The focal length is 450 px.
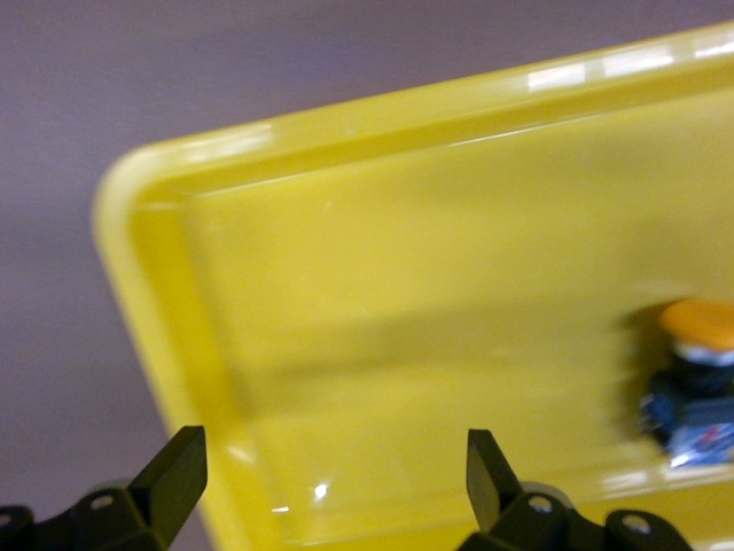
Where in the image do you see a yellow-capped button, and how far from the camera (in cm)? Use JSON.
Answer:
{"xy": [701, 379], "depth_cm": 21.2}

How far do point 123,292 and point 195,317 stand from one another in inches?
1.40

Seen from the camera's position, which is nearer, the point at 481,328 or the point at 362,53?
the point at 362,53

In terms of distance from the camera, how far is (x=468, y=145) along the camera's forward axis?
7.97 inches

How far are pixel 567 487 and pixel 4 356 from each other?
0.321 metres

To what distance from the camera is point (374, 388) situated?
239mm

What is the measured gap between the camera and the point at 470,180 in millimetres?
207

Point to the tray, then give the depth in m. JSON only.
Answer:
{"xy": [344, 137], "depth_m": 0.181}

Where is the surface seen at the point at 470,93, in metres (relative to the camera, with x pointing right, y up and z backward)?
(0.040, 0.074, -0.177)

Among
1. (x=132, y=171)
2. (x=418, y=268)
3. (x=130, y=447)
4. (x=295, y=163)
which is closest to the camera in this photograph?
(x=132, y=171)

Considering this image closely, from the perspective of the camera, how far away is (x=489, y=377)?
23.8 cm

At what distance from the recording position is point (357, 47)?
191 mm

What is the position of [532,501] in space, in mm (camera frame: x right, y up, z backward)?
(39, -53, -105)

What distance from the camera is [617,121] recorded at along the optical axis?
20.0 centimetres

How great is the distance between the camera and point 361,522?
0.873 ft

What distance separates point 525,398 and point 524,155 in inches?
5.08

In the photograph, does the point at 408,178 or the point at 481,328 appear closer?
the point at 408,178

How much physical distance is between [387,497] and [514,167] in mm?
198

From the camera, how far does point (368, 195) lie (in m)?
0.209
